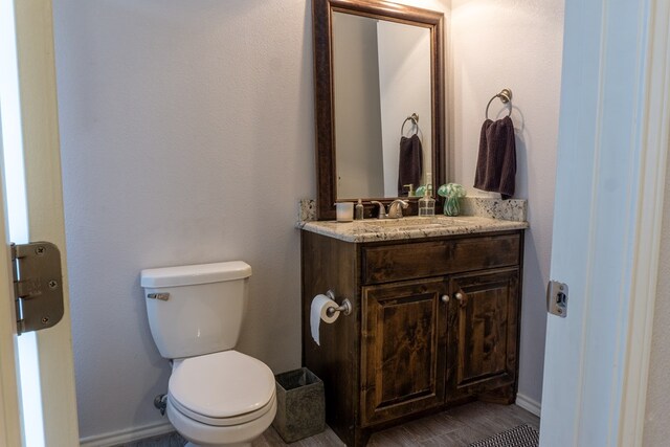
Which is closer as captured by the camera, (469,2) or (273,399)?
(273,399)

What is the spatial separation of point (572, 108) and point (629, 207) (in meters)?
0.16

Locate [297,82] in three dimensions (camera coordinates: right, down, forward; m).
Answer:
(-0.18, -0.69, 2.25)

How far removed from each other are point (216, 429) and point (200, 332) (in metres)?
0.52

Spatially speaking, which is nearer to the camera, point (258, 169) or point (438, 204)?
point (258, 169)

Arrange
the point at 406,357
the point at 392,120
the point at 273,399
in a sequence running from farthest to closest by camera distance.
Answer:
the point at 392,120 > the point at 406,357 > the point at 273,399

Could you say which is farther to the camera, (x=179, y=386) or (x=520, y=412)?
(x=520, y=412)

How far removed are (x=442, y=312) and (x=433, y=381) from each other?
1.04 ft

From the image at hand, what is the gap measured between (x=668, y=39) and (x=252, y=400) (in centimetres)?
149

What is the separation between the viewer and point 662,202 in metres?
0.61

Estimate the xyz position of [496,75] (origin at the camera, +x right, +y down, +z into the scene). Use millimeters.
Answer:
(824, -752, 2361)

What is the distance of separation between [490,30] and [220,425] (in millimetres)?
2207

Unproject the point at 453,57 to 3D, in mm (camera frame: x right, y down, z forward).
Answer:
(672, -941, 2621)

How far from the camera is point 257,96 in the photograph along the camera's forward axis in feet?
7.11

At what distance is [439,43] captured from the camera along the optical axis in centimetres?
257

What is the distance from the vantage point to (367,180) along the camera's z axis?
242 cm

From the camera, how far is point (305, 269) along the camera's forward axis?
231 cm

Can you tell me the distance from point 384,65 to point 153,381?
192 cm

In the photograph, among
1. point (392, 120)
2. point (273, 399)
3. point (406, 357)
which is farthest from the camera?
point (392, 120)

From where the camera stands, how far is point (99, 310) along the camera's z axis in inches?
76.8

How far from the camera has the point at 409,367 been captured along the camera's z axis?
2.03 meters

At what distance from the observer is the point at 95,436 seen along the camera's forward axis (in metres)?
1.99

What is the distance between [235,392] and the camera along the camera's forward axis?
163cm
